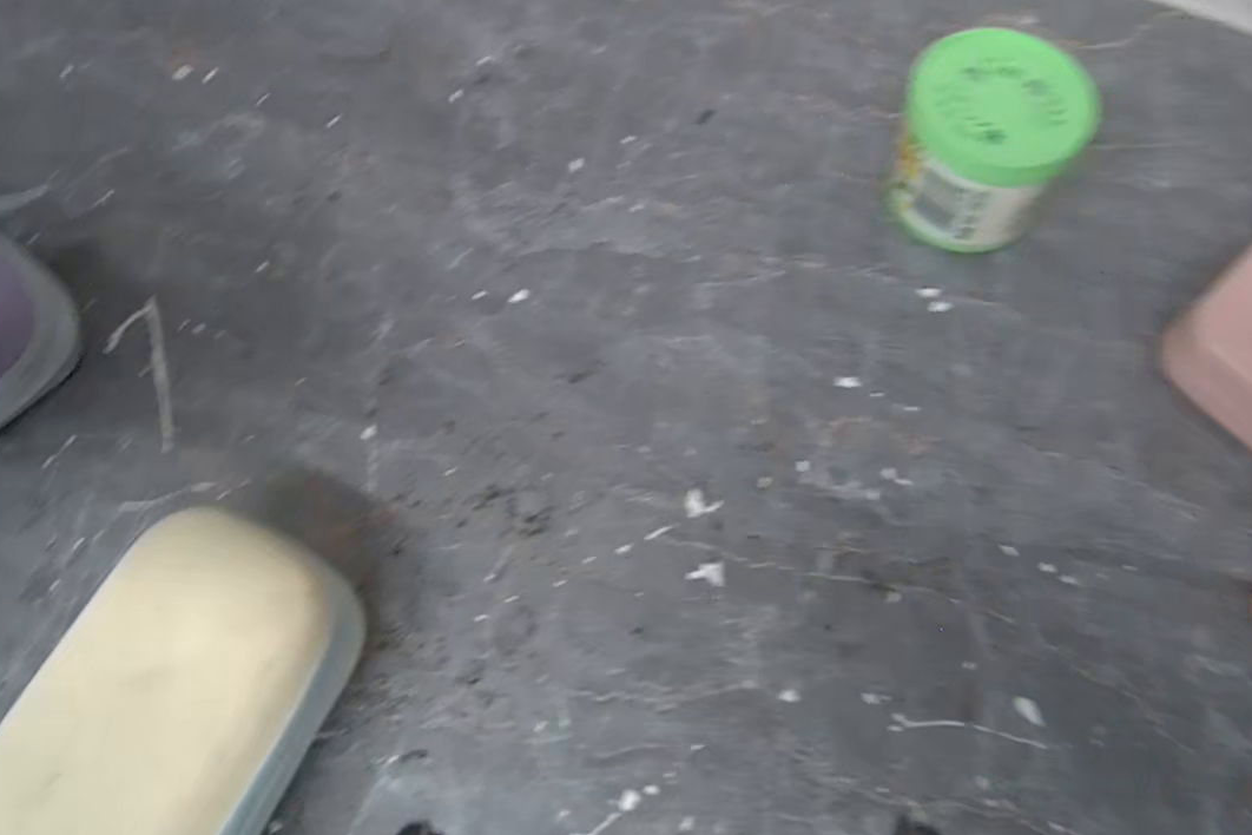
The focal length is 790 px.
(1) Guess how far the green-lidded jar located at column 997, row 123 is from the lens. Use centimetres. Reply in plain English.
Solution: Estimated at 29.6 centimeters.
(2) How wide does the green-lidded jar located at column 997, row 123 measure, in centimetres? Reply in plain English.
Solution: Close to 6.2 centimeters.
